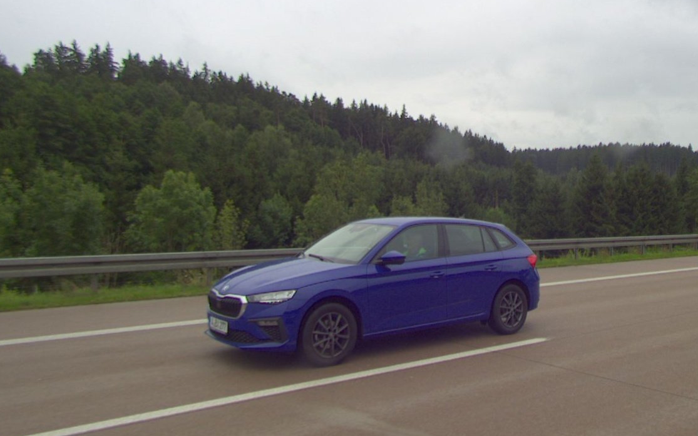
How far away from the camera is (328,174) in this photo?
41.5 m

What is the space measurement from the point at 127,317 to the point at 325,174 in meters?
32.7

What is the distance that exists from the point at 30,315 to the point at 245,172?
137 feet

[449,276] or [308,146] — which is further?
[308,146]

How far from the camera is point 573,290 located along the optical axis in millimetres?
11584

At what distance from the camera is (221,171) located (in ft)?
162

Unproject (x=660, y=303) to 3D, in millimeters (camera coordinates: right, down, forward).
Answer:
(5166, 1367, 9719)

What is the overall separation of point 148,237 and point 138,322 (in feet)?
96.8

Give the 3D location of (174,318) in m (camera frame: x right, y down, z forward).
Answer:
(-2.44, 1.37, 9.32)

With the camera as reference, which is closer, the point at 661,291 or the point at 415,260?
the point at 415,260

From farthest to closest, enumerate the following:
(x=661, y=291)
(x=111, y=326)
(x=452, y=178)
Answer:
(x=452, y=178) > (x=661, y=291) > (x=111, y=326)

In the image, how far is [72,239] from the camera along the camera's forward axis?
34.6 meters

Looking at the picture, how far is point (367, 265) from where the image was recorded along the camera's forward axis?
6.75 metres

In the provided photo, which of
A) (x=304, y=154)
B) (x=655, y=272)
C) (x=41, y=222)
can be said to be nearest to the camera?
(x=655, y=272)

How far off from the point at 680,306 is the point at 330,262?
6.21 metres

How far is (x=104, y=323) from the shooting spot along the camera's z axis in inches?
355

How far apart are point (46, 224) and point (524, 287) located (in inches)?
1272

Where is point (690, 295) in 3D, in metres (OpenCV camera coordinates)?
(6.22, 1.38, 10.60)

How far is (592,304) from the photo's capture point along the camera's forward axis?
979cm

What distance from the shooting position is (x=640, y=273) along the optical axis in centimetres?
1472

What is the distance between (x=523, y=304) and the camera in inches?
306

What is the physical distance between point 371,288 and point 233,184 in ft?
146

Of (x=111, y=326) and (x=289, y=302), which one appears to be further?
(x=111, y=326)
